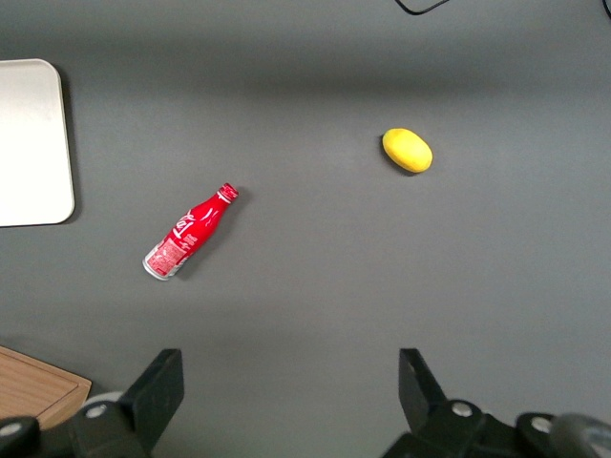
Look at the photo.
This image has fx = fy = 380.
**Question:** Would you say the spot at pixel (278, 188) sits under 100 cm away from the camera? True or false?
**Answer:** true

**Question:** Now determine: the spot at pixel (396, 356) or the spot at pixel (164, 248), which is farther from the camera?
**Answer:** spot at pixel (396, 356)

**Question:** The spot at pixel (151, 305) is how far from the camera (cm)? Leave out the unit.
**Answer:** 60.2

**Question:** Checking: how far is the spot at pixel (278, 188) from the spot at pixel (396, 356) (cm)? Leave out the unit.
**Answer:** 34.9

